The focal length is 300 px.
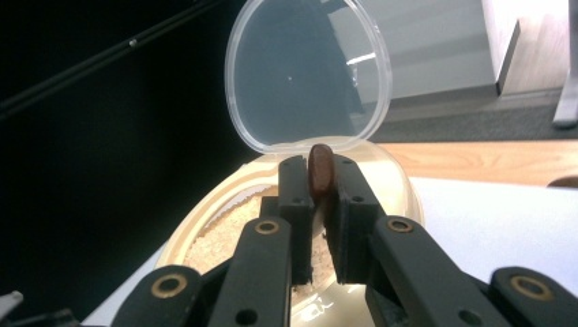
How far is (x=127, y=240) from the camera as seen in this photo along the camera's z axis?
3.644 ft

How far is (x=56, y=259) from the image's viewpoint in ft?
3.185

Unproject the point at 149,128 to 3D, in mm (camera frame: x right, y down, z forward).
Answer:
(-536, -132, 1139)

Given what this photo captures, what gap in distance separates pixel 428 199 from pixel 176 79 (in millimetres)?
1110

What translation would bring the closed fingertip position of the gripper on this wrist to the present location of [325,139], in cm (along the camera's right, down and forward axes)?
(1.9, -2.4, 11.5)

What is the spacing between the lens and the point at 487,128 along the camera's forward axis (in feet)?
4.661

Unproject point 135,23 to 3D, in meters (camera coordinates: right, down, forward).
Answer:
(-0.565, -0.515, 1.088)

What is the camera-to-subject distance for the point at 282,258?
0.061 meters

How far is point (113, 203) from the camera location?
107.5cm

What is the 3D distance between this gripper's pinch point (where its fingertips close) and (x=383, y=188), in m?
0.084

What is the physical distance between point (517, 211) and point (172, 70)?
1.201 m

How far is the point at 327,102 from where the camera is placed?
0.706ft

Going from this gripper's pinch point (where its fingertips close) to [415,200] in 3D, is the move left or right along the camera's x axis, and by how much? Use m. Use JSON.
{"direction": "right", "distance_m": 0.065}

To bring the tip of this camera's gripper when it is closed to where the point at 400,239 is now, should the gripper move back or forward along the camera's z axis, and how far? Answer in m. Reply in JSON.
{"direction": "back", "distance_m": 0.046}

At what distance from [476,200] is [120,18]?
4.011ft

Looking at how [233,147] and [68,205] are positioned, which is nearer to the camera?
[68,205]

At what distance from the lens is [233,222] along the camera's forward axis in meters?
0.250

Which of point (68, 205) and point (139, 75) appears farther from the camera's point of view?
point (139, 75)

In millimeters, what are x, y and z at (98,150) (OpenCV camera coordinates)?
(-664, -44, 1031)

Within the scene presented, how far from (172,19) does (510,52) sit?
1.859 m

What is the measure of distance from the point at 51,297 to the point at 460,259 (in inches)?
47.96

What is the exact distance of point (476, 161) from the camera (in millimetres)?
391

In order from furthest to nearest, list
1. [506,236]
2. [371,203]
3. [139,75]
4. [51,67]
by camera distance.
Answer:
1. [139,75]
2. [51,67]
3. [506,236]
4. [371,203]

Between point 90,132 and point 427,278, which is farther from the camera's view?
point 90,132

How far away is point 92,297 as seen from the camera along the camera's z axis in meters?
1.042

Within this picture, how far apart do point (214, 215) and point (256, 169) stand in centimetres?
5.6

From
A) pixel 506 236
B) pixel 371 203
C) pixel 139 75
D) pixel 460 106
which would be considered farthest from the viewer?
pixel 460 106
